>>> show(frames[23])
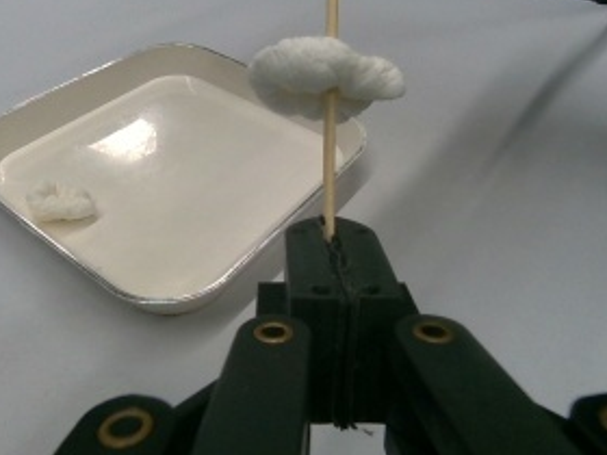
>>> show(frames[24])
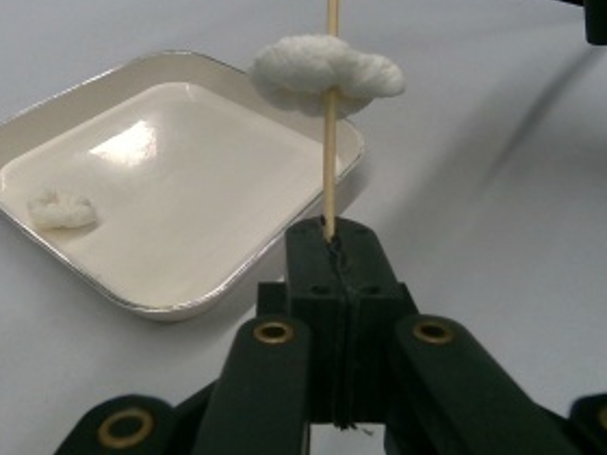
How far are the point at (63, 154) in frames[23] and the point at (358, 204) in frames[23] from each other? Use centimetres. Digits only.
14.8
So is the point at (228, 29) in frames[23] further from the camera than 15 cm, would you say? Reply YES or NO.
YES.
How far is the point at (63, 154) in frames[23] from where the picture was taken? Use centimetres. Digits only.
22.9
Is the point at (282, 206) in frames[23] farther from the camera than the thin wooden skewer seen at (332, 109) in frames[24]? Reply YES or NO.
YES.
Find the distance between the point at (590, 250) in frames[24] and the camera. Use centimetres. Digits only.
22.5
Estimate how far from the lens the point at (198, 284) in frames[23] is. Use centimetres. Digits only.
18.4
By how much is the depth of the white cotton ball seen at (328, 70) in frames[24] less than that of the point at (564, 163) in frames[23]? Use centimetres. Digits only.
15.9
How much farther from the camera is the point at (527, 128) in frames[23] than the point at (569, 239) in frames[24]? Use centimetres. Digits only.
5.4
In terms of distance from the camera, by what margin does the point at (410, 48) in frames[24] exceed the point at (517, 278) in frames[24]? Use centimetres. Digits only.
14.6
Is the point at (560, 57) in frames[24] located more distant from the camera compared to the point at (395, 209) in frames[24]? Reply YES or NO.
YES.
